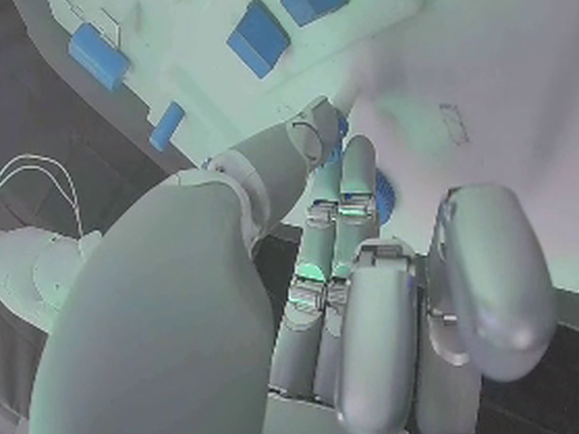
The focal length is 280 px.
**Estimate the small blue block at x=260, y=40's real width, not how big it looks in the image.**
0.020 m

